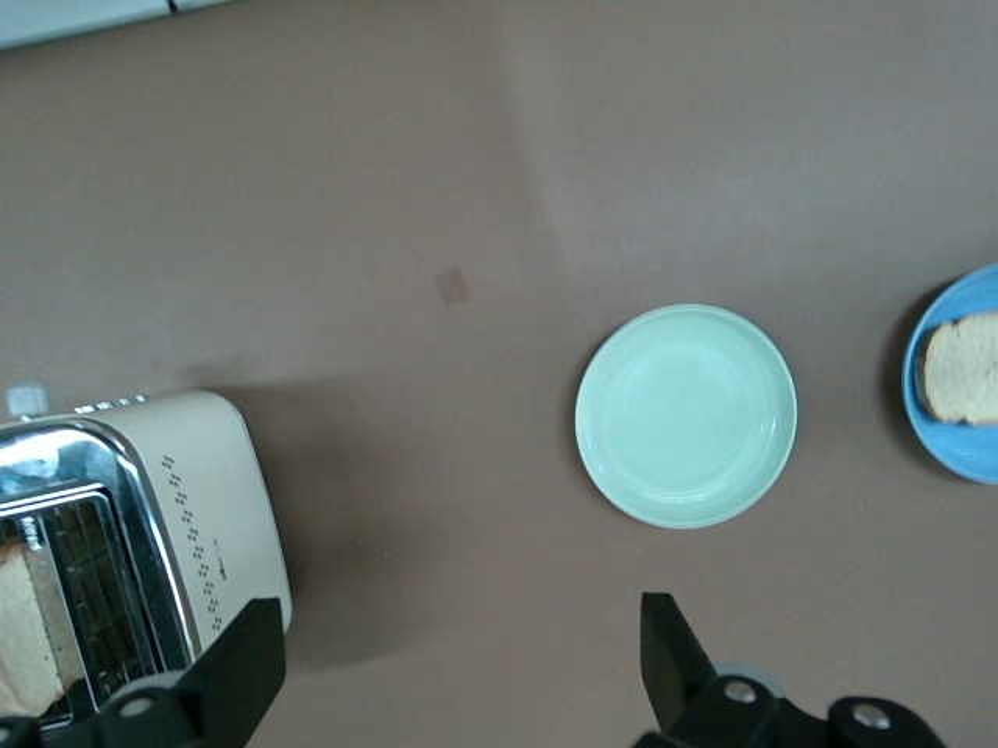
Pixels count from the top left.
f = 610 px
Prompt: Pulling the toaster toward the side edge of the photo it's closest to: right or left?
(A) right (B) left
Response: B

Prompt: Suppose the image were accidentally flipped left-to-right. On which side of centre would the toaster then be, right or left?
(A) right (B) left
Response: A

Prompt: Is the horizontal gap from the mint-green plate at (688, 401) to the left edge bigger than half the image width?
(A) yes (B) no
Response: A

